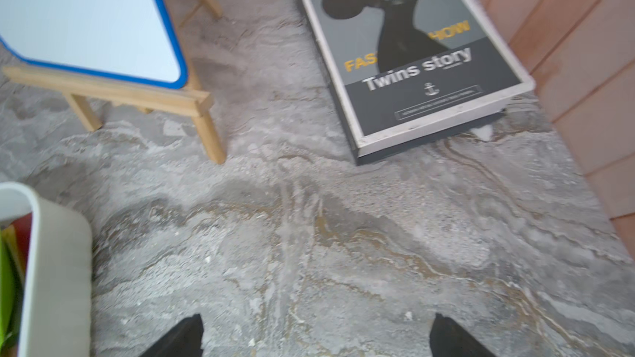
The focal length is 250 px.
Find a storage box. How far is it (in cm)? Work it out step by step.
Position in the image: (425, 73)
Edge pixels: (322, 71), (484, 13)
Size in the image = √((484 − 322)² + (71 − 13)²) = 172 px
Real size ≈ 18.3 cm
Distance = focal length × real size / size in the image = 250 × 18.3 / 172 = 26.6 cm
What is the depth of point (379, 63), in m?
0.261
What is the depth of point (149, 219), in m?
0.275
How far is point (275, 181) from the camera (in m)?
0.275
